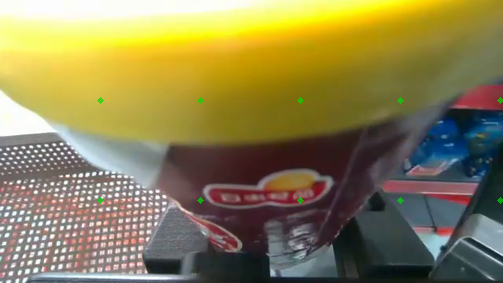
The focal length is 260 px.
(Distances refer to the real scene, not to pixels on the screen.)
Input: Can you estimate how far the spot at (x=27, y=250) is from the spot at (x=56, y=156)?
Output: 0.138 meters
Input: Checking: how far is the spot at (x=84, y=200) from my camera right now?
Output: 0.402 meters
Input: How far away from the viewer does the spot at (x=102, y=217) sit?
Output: 0.392 meters
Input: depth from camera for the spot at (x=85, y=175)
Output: 0.422 meters
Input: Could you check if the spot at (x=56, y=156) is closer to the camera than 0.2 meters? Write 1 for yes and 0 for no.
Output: 0
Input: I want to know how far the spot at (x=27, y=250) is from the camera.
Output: 0.364 meters
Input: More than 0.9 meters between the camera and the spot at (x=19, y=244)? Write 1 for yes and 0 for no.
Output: 0
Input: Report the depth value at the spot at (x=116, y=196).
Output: 0.408 meters
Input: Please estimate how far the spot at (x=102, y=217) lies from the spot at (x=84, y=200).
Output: 0.044 meters
